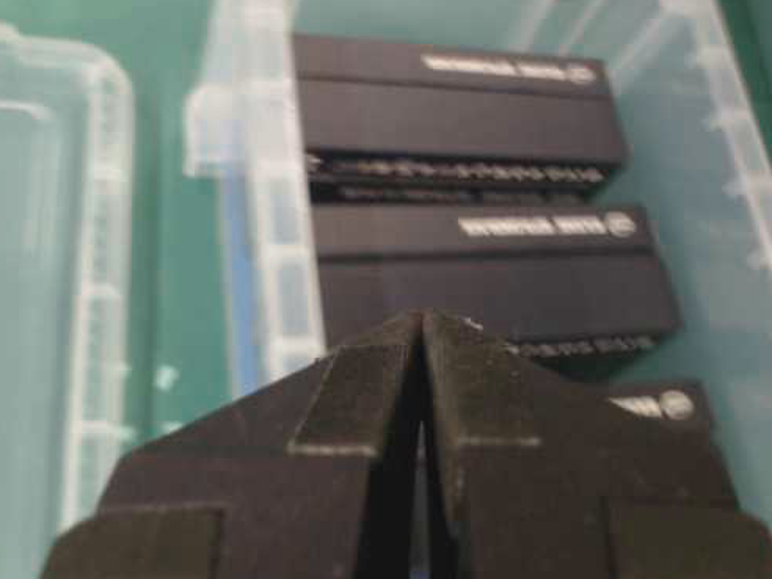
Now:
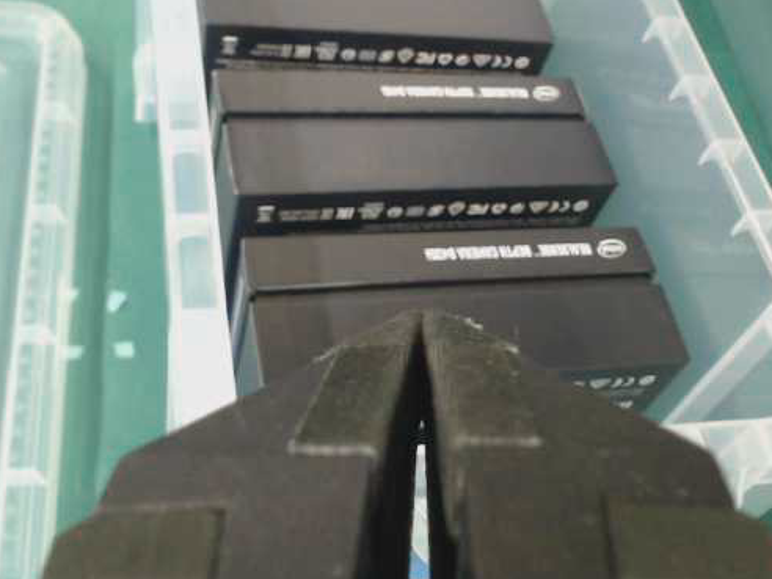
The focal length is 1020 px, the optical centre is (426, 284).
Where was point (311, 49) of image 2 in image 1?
[391, 164]
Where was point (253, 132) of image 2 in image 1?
[342, 279]
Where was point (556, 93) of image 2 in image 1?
[632, 227]
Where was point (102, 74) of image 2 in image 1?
[150, 118]
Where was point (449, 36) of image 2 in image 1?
[525, 155]
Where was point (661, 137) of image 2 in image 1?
[737, 297]
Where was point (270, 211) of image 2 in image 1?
hidden
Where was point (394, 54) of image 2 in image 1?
[471, 170]
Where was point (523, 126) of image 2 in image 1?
[599, 265]
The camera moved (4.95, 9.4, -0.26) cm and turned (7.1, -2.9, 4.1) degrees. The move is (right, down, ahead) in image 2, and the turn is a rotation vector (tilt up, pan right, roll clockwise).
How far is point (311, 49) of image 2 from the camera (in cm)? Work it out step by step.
Same point in image 1: (391, 164)
Lens distortion: small
Without the rotation = (391, 164) rotated by (-7.1, 2.9, -4.1) degrees = (439, 292)
Disparity in y = 292 - 49 = 243 px
Pixels from centre = 292 - 284 = 8 px
Depth = (focal length × move down - pixels from centre × move ahead) / disparity = (1020 × 9.4 - 8 × (-0.26)) / 243 = (9588 - (-2.08)) / 243 = 9590.08 / 243 = 39.5 cm
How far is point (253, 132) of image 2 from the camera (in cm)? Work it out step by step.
Same point in image 1: (342, 279)
Lens distortion: small
Without the rotation = (342, 279) rotated by (-7.1, 2.9, -4.1) degrees = (398, 410)
Disparity in y = 410 - 132 = 278 px
Pixels from centre = 410 - 284 = 126 px
Depth = (focal length × move down - pixels from centre × move ahead) / disparity = (1020 × 9.4 - 126 × (-0.26)) / 278 = (9588 - (-32.76)) / 278 = 9620.76 / 278 = 34.6 cm
